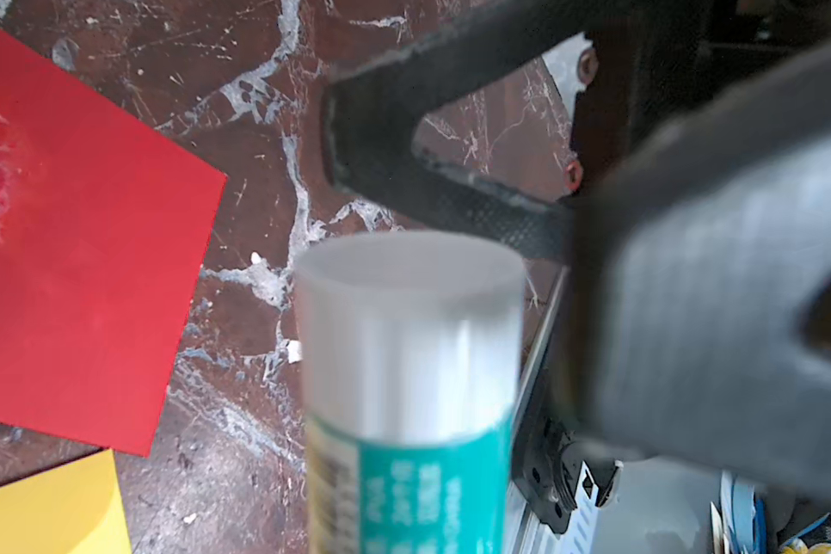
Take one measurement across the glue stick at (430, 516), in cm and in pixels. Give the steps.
True size ~ 1.9 cm
Edges: (309, 516), (502, 516)
Apparent size = 502 - 309 = 193 px
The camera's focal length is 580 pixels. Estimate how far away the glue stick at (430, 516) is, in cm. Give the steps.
Depth = focal length * true size / apparent size = 580 * 1.9 / 193 = 5.7 cm
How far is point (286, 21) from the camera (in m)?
0.292
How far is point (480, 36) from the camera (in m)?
0.088
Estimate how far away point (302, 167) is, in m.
0.282
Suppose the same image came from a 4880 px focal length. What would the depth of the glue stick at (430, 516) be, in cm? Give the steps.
Depth = focal length * true size / apparent size = 4880 * 1.9 / 193 = 48.0 cm
